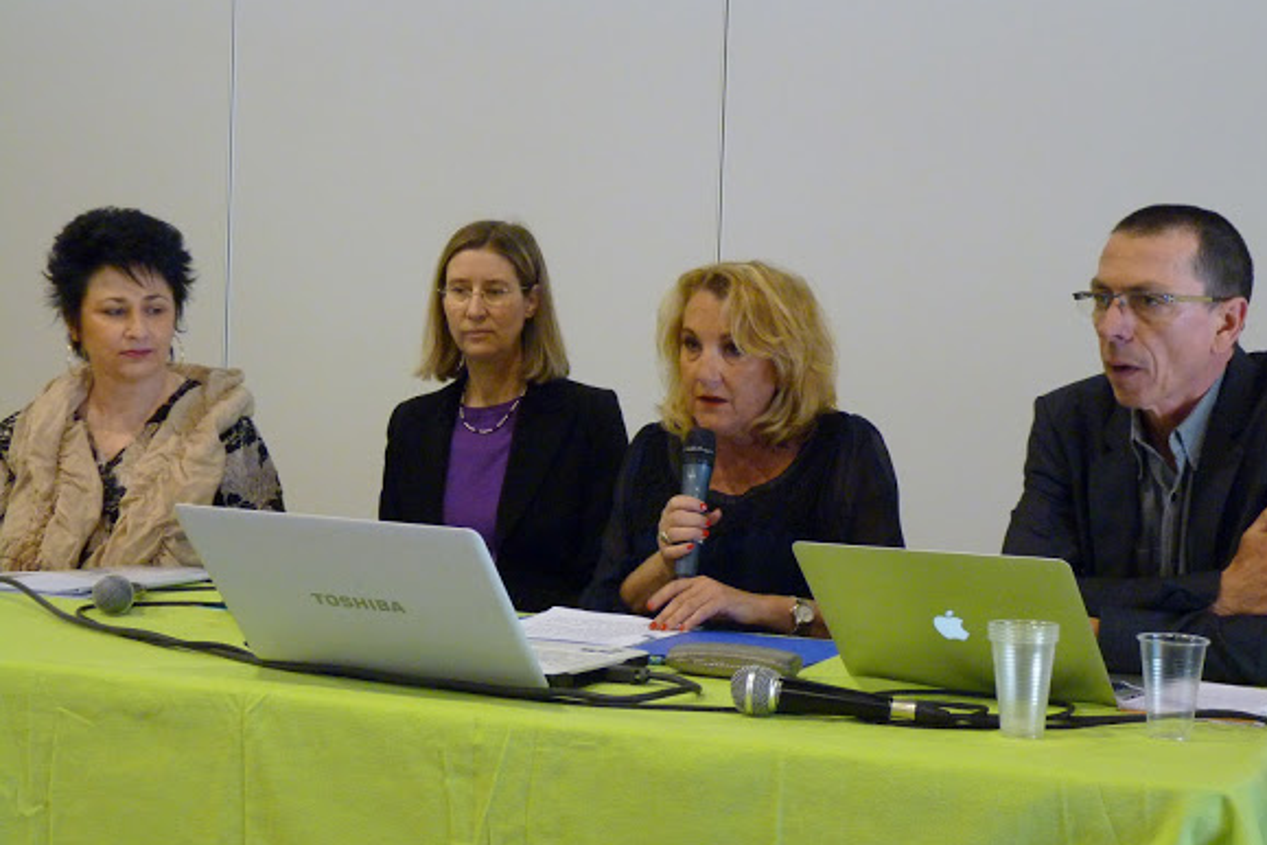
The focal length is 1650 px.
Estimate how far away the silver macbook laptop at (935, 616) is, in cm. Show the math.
Edge pixels: (794, 545), (1114, 704)
Real span ≈ 38.5 cm
Span in the image = √((1114 − 794)² + (704 − 545)²) = 357 px
Distance = focal length × real span / span in the image = 1650 × 38.5 / 357 = 177.9 cm
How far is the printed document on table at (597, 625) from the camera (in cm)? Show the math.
Edge pixels: (520, 621), (677, 635)
Real span ≈ 21.2 cm
Span in the image = √((677 − 520)² + (635 − 621)²) = 158 px
Distance = focal length × real span / span in the image = 1650 × 21.2 / 158 = 221.4 cm
